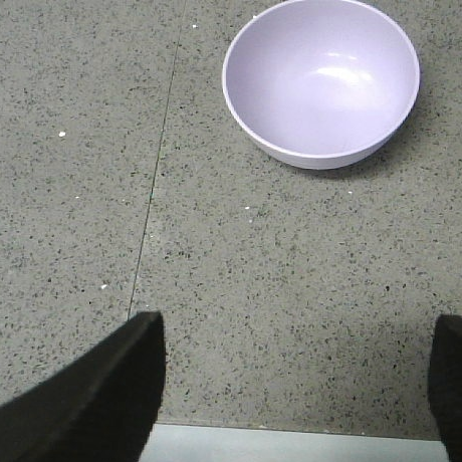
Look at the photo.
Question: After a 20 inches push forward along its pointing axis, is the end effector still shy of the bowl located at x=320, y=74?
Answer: Nope.

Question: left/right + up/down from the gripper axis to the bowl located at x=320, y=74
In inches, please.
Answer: Right 0.6 inches; up 1.6 inches.

